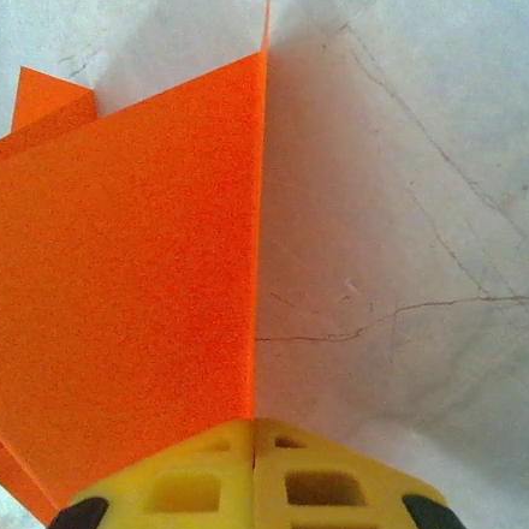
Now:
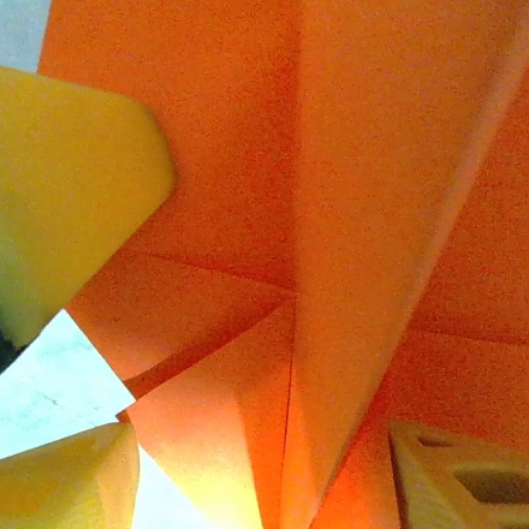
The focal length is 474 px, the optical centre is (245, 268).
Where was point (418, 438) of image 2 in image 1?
on the gripper
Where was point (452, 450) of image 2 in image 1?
on the gripper
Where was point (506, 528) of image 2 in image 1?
on the gripper
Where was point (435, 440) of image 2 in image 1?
on the gripper
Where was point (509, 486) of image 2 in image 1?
on the gripper
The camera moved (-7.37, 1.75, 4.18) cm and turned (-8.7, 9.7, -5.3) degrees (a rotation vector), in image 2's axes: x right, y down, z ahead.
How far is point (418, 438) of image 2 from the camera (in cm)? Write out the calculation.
In image 1: it moves with the camera, so can't triangulate
Estimated depth ≈ 8.0 cm
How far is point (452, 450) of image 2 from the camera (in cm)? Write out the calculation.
In image 1: it moves with the camera, so can't triangulate
Estimated depth ≈ 7.5 cm
